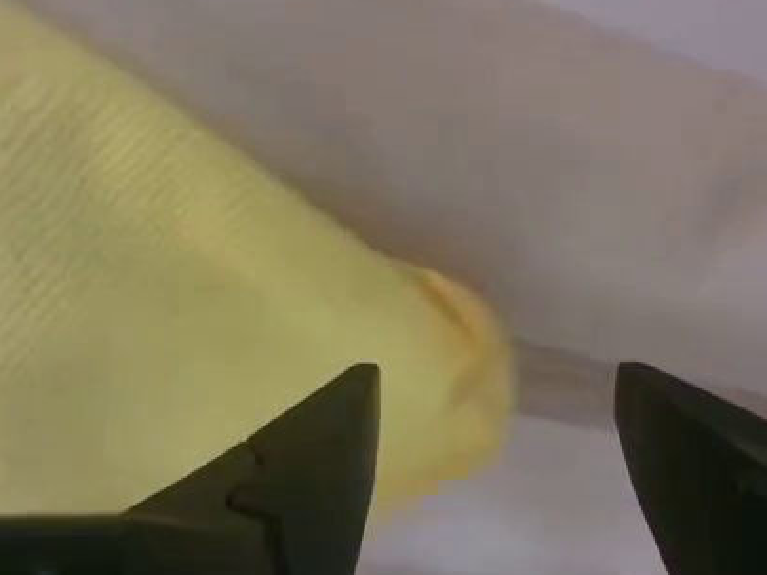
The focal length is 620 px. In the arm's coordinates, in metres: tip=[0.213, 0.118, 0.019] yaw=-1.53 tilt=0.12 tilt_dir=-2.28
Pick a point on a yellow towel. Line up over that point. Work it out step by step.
Yellow towel: pixel (101, 299)
Spot straight below the gripper: (472, 299)
Offset right in the picture ≈ -0.079 m
Offset up in the picture ≈ 0.004 m
Picture right, in the arm's axes = (cos(yaw), sin(yaw)) = (cos(-1.53), sin(-1.53)) = (0.041, -0.999)
Picture up, in the arm's axes = (-sin(yaw), cos(yaw)) = (0.999, 0.041)
Move = offset right * picture right + offset up * picture up = -0.079 * (0.041, -0.999) + 0.004 * (0.999, 0.041) = (0.001, 0.079) m
Target = tip + move = (0.213, 0.118) + (0.001, 0.079) = (0.214, 0.197) m
Distance to move = sqrt(0.001^2 + 0.079^2) = 0.079 m
Lined up to begin with (within 0.02 m)? 0.079 >= 0.02, so no
